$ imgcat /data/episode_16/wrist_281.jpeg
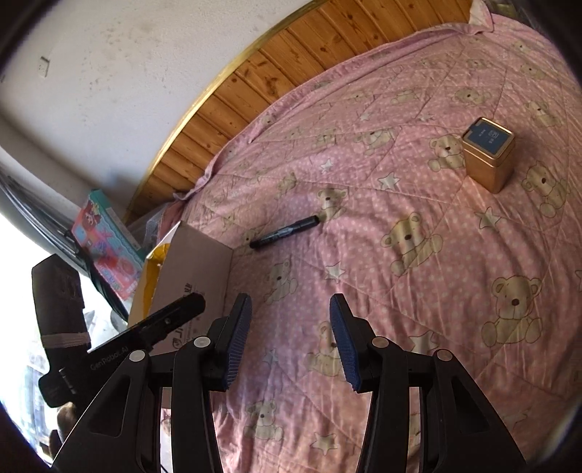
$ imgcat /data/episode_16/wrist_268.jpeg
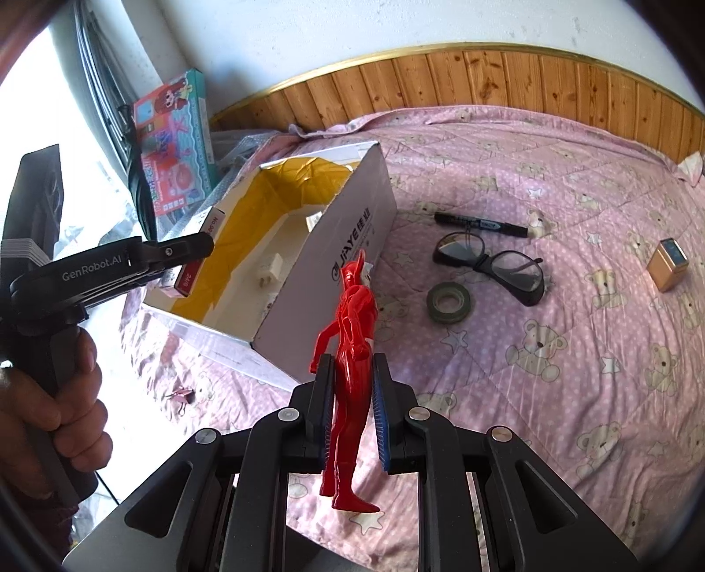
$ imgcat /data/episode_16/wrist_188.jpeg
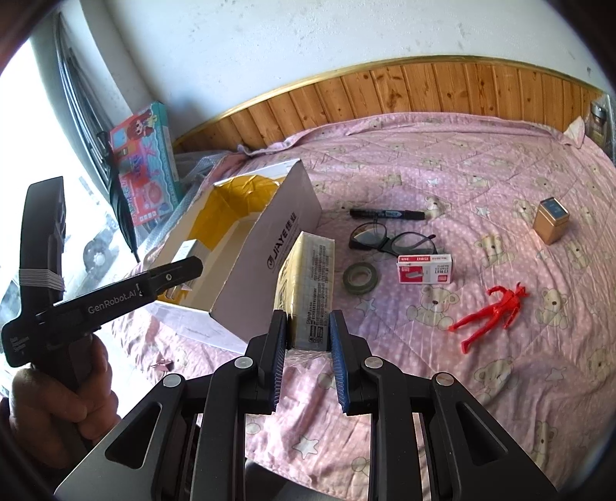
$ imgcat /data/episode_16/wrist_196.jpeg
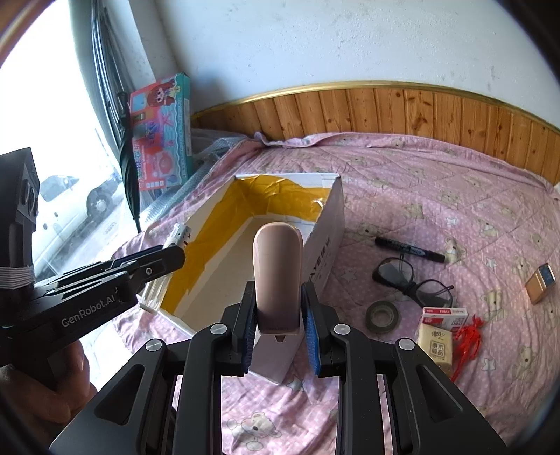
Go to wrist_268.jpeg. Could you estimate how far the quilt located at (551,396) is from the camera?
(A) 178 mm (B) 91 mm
(A) 178 mm
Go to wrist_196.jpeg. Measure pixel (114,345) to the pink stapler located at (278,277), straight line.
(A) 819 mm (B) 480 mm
(B) 480 mm
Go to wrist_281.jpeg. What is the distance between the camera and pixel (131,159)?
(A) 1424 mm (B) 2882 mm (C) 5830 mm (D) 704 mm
(D) 704 mm
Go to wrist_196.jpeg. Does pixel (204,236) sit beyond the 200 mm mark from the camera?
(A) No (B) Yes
(B) Yes
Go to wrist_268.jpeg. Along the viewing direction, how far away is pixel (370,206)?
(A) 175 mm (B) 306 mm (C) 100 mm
(B) 306 mm
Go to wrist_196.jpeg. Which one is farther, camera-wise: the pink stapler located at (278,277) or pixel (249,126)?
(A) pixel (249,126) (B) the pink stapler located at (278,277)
(A) pixel (249,126)
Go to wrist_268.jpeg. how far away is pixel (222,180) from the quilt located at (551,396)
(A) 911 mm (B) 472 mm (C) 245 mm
(A) 911 mm
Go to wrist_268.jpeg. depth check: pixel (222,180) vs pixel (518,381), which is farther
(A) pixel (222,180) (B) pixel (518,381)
(A) pixel (222,180)
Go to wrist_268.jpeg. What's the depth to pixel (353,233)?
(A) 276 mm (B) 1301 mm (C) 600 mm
(A) 276 mm
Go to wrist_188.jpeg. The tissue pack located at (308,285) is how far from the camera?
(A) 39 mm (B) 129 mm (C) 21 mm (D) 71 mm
(B) 129 mm
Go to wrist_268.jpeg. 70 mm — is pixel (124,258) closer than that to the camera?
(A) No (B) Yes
(A) No
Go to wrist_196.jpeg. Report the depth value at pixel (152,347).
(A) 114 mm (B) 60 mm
(B) 60 mm
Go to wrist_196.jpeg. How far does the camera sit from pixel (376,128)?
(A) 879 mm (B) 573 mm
(B) 573 mm
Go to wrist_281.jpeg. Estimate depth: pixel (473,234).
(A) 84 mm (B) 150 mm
(B) 150 mm
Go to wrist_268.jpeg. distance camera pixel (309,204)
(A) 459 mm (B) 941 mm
(A) 459 mm
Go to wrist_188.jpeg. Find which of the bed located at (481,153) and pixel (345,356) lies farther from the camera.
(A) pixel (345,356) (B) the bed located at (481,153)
(B) the bed located at (481,153)
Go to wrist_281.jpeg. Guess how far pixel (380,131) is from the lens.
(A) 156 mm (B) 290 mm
(B) 290 mm
